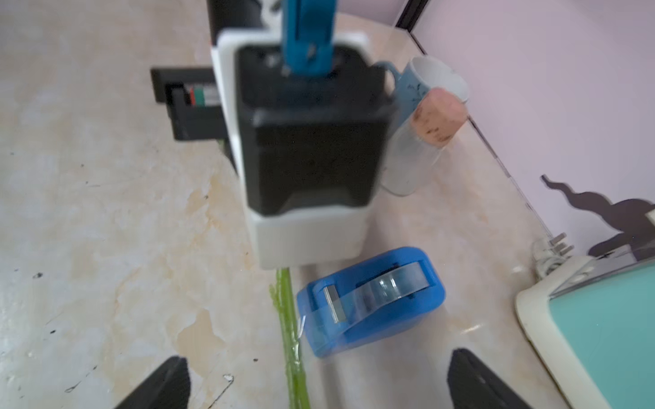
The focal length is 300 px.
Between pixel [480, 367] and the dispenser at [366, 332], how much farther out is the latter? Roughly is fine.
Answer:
15 centimetres
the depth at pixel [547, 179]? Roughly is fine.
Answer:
50 centimetres
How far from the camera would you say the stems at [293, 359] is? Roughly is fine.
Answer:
24 centimetres
